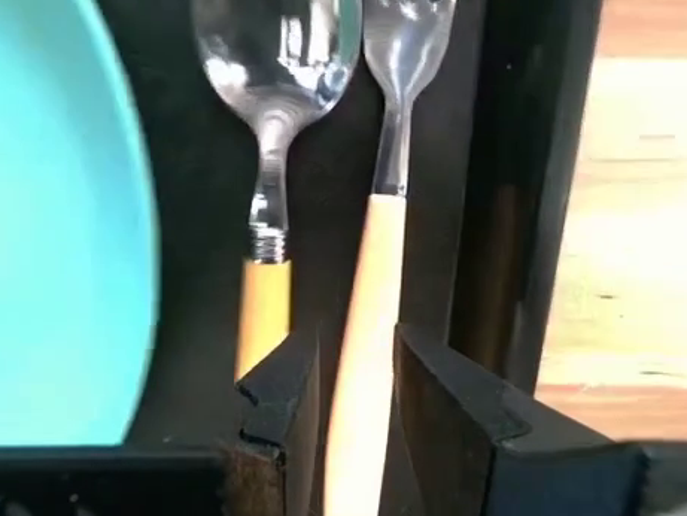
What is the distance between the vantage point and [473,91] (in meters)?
0.141

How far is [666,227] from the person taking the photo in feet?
0.514

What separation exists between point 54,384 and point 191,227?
0.068m

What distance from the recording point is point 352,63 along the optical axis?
0.420 feet

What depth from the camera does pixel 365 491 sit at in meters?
0.161

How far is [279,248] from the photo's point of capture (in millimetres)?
144

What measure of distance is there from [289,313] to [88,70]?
8.8 centimetres

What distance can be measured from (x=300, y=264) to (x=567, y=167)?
7.9 centimetres

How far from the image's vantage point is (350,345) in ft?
0.492

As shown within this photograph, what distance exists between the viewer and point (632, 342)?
0.549 feet

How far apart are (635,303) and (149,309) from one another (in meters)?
0.151

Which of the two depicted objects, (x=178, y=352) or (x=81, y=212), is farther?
(x=178, y=352)

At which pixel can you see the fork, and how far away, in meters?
[368, 290], 0.145 meters

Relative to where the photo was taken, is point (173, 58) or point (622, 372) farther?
point (622, 372)

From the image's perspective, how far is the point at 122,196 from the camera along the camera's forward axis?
12.2 centimetres

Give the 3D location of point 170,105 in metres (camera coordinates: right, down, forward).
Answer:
(-0.050, -0.044, 0.137)

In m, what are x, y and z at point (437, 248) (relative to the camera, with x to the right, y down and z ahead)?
(0.029, -0.003, 0.153)

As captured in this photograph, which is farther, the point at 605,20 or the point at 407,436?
the point at 605,20
